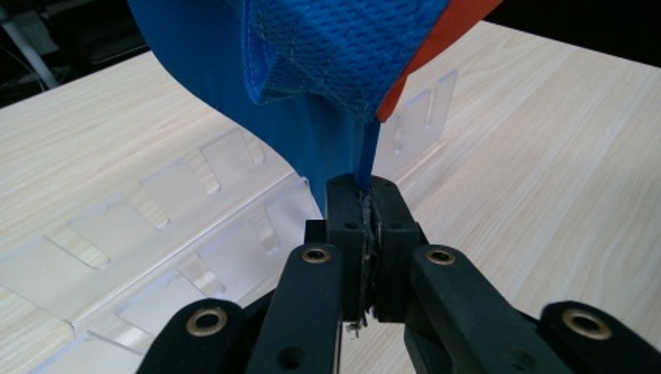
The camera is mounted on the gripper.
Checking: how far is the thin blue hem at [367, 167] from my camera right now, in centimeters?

The thin blue hem at [367, 167] sits about 9.8 centimeters away.

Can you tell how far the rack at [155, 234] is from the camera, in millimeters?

About 214 millimeters.

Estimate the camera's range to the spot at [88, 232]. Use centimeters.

18.1 centimeters or so.

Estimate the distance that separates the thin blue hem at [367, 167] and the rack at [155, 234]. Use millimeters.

That's roughly 172 millimeters.

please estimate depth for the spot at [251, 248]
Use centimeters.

18.3 centimeters, roughly.

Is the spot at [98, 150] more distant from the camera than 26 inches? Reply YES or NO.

NO.

